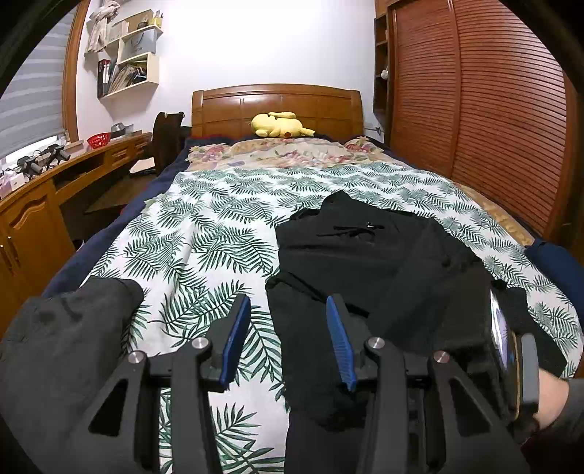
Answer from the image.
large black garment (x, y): <372, 262>
